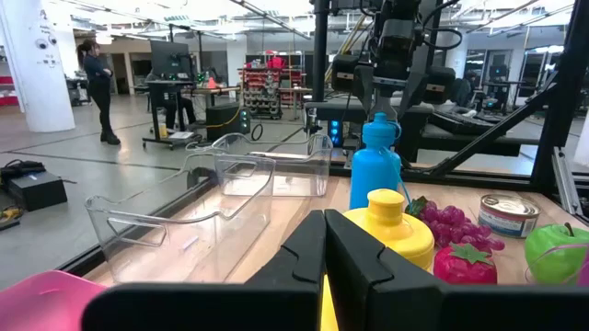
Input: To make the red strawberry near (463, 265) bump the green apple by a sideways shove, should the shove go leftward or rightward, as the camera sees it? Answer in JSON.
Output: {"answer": "rightward"}
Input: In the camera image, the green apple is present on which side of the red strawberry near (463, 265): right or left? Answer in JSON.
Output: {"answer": "right"}
